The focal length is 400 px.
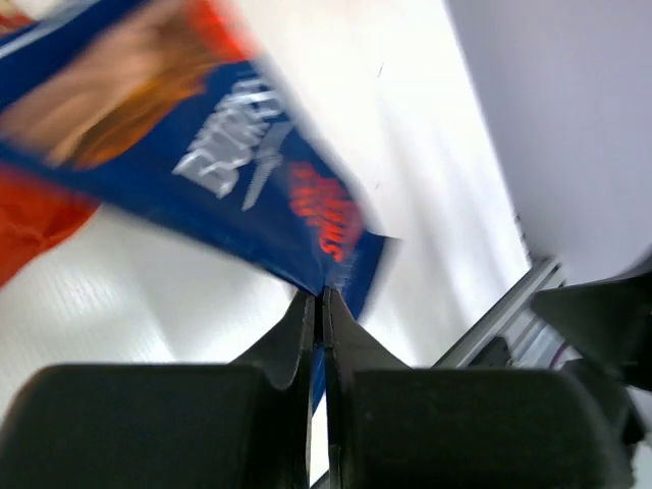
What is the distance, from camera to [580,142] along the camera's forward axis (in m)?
0.522

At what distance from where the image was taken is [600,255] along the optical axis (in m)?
0.561

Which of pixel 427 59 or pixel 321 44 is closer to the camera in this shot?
pixel 321 44

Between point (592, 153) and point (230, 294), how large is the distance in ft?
1.660

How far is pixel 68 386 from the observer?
0.108ft

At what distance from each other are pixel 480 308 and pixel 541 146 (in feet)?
0.862

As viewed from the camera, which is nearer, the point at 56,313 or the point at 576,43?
the point at 56,313

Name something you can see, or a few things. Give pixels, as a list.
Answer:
- blue bag [235,173]

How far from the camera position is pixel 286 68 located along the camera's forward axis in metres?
0.335

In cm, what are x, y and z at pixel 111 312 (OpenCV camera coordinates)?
(-12.5, 3.7, 22.8)

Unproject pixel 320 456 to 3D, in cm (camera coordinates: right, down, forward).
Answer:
(-0.2, 5.9, 11.1)

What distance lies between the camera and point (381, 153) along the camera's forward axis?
394 mm

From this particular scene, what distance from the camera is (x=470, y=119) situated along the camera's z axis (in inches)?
20.23

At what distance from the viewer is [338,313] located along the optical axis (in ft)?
0.377

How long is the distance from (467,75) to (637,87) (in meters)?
0.193

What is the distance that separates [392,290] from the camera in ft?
1.239

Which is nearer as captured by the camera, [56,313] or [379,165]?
[56,313]

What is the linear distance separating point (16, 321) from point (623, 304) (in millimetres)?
345
